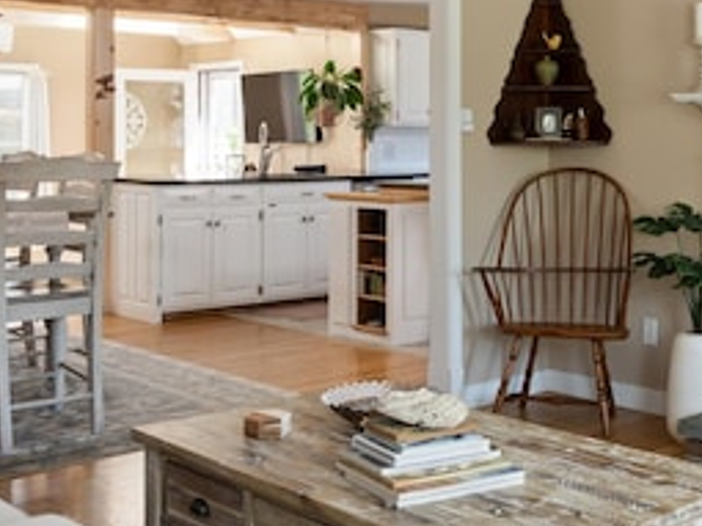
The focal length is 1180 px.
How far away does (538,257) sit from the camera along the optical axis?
17.9 feet

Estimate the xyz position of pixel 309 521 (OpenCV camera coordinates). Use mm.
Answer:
(-78, 507, 2342)

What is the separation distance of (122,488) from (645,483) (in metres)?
2.21

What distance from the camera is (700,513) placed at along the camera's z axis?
2232mm

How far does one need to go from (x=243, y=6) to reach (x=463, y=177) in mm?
3957

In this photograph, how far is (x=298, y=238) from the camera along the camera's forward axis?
332 inches

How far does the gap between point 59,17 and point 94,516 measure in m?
9.16

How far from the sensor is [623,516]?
2.14 meters

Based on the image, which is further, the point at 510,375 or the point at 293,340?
the point at 293,340

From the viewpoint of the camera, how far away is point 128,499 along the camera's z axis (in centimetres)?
393

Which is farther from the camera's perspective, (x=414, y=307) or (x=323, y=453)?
(x=414, y=307)

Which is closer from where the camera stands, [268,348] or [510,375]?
[510,375]

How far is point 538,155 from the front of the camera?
5.42 m

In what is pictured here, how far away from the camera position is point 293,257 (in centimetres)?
842

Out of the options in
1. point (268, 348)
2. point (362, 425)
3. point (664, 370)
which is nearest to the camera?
point (362, 425)

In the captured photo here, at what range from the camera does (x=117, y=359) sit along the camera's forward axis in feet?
21.1

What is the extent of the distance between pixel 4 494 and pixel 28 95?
8.81 meters

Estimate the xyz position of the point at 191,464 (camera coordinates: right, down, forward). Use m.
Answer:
(-0.35, 0.45, 2.68)

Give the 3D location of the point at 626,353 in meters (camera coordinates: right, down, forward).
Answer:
(1.23, 0.40, 5.18)

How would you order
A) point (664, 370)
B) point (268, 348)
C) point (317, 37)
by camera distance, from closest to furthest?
1. point (664, 370)
2. point (268, 348)
3. point (317, 37)

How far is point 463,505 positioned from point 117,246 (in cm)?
607

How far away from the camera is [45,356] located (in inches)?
238

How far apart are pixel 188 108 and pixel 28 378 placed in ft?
23.2
